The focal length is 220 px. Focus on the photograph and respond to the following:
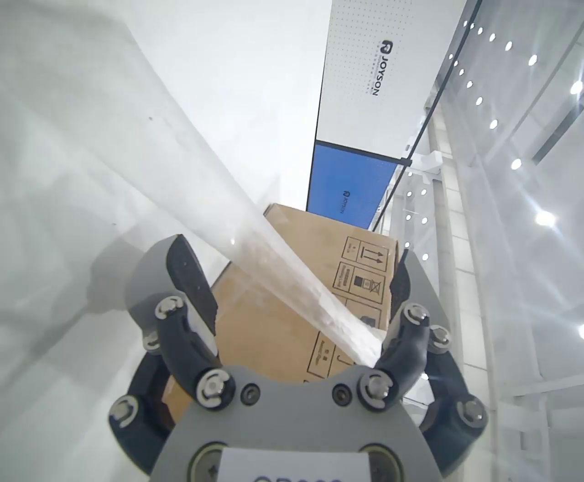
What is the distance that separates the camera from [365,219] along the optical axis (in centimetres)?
284.2

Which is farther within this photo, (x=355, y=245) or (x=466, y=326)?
(x=466, y=326)

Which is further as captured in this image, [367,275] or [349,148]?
[349,148]

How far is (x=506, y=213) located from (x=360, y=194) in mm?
4551

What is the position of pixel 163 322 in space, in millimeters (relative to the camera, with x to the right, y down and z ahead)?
(-47, 29, 75)

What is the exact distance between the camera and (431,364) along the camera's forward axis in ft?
0.25

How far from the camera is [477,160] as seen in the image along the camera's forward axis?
214.90 inches

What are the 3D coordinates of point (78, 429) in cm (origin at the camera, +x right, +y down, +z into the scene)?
(-11.6, 10.0, 10.2)

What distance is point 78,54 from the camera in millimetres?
63

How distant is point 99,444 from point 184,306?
0.425 feet

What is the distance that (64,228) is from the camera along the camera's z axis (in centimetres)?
7.6

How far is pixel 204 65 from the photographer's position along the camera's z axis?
11.6cm

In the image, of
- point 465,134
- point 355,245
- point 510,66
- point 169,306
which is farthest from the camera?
point 465,134

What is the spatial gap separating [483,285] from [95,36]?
6625mm

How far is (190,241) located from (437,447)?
16.1cm

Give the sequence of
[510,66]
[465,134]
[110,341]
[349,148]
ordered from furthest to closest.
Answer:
[465,134] → [510,66] → [349,148] → [110,341]

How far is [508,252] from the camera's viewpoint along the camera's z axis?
451.9 centimetres

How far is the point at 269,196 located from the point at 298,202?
0.18 meters

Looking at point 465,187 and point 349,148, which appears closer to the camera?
point 349,148

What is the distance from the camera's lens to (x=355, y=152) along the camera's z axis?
2298 millimetres

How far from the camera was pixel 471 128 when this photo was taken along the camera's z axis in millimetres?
5732

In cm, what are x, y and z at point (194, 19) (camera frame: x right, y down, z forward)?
(-5.1, -10.9, 9.9)

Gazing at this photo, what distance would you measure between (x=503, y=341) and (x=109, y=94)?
629.3 centimetres
